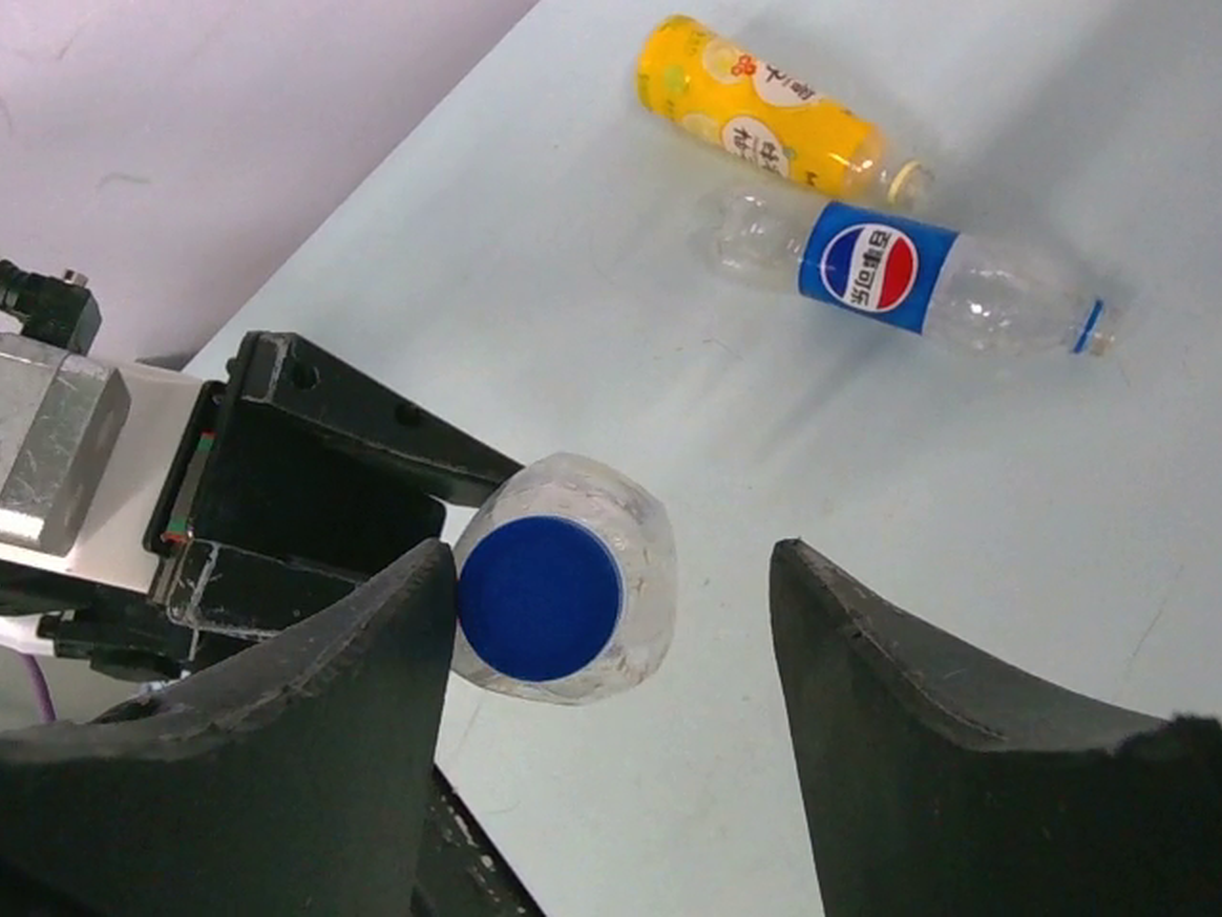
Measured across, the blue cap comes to 29 mm.
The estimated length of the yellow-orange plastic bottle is 209 mm.
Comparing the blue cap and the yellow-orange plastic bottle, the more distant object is the yellow-orange plastic bottle.
